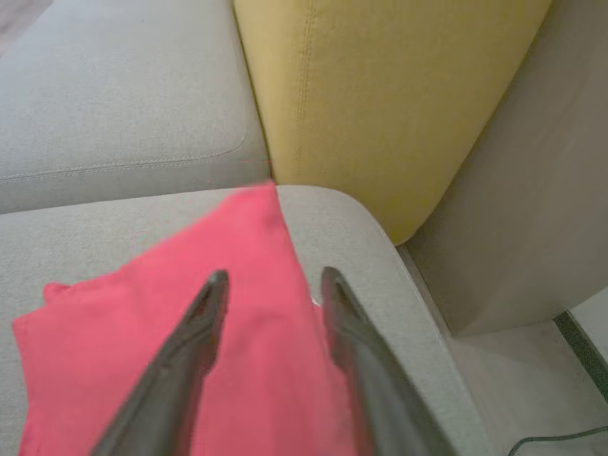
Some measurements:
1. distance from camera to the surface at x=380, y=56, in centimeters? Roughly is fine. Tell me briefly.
Measured from the camera, the surface at x=380, y=56 is 36 centimeters away.
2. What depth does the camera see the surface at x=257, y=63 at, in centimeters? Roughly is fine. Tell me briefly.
The distance between the lens and the surface at x=257, y=63 is 61 centimeters.
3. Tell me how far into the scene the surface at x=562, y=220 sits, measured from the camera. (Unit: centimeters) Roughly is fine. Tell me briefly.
The camera is separated from the surface at x=562, y=220 by 41 centimeters.
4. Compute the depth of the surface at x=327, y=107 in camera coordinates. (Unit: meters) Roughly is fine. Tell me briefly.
From where the picture was taken, the surface at x=327, y=107 is about 0.39 meters away.
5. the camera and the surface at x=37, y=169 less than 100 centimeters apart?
Yes.
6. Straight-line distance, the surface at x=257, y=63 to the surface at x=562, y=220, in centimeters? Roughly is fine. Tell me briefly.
The real-world distance between the surface at x=257, y=63 and the surface at x=562, y=220 is approximately 55 centimeters.
